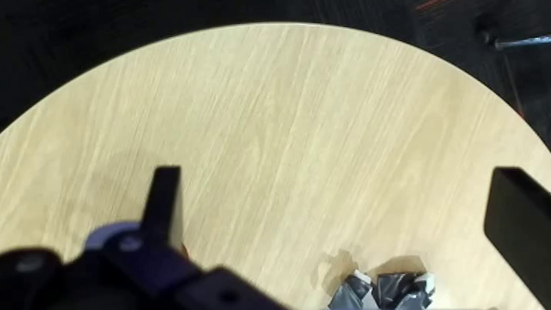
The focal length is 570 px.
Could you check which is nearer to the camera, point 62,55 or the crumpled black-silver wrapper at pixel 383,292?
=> The crumpled black-silver wrapper at pixel 383,292.
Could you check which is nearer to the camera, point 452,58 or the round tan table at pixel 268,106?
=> The round tan table at pixel 268,106.
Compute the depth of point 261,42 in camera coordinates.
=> 62.5 cm.
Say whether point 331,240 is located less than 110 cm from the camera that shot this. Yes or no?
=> Yes.
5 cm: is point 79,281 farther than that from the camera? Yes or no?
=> Yes.
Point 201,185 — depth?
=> 65.2 cm.
